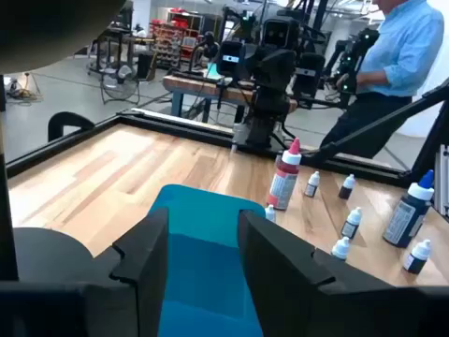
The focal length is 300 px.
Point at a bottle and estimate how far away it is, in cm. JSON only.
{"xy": [411, 210], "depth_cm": 43.0}
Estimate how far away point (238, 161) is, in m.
0.69
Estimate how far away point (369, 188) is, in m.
0.66
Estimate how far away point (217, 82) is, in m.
1.87
